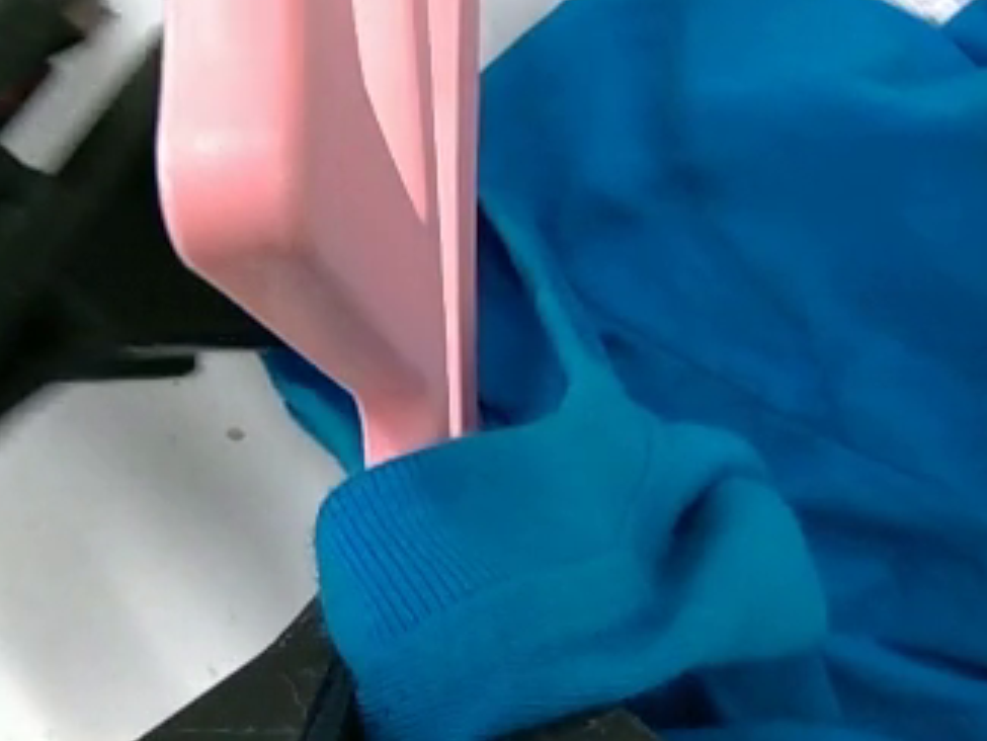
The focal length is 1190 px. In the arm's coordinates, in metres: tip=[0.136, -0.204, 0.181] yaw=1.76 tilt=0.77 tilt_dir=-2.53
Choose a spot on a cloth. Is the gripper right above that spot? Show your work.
Cloth: at (958, 293)
Spot straight below the gripper: (684, 396)
Error right in the picture ~ 0.061 m
Error up in the picture ~ 0.027 m
Picture right, in the arm's axes = (cos(yaw), sin(yaw)) = (cos(1.76), sin(1.76)) = (-0.188, 0.982)
Picture up, in the arm's axes = (-sin(yaw), cos(yaw)) = (-0.982, -0.188)
Move = error right * picture right + error up * picture up = 0.061 * (-0.188, 0.982) + 0.027 * (-0.982, -0.188) = (-0.038, 0.055) m
Goal = tip + move = (0.136, -0.204) + (-0.038, 0.055) = (0.098, -0.149) m
Length of the move = sqrt((-0.038)**2 + 0.055**2) = 0.067 m
Lined up (within 0.02 m)? 0.067 >= 0.02, so no
